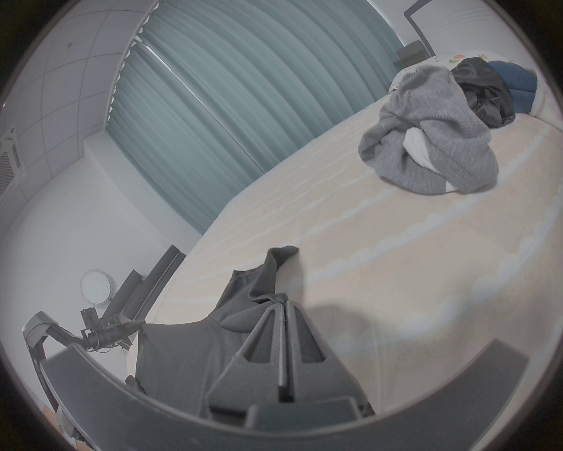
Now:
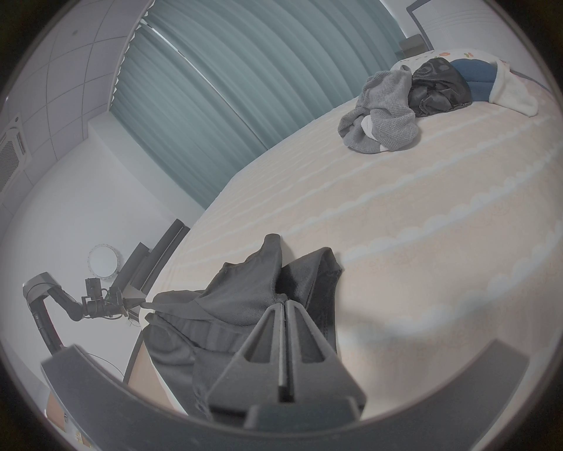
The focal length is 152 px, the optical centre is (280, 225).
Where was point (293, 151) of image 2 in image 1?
[293, 178]
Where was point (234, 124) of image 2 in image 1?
[229, 147]
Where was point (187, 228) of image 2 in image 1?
[183, 254]
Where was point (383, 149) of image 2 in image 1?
[450, 189]
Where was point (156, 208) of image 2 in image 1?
[150, 233]
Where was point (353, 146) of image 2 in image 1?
[399, 179]
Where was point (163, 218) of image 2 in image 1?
[158, 244]
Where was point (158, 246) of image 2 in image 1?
[153, 274]
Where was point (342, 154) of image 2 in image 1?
[374, 190]
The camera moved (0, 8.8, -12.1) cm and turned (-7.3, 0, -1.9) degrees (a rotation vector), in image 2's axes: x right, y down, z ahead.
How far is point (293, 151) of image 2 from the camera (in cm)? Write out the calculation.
Same point in image 1: (293, 178)
Lens distortion: small
With the camera's turn undone = (293, 178) rotated by (7.3, 0, 1.9) degrees = (296, 156)
Shift in y = 156 − 151 = 5 px, too small to triangulate
Depth ≈ 60.8 cm
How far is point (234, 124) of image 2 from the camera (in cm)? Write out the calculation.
Same point in image 1: (229, 147)
Lens distortion: too large to triangulate
Depth ≈ 138.5 cm
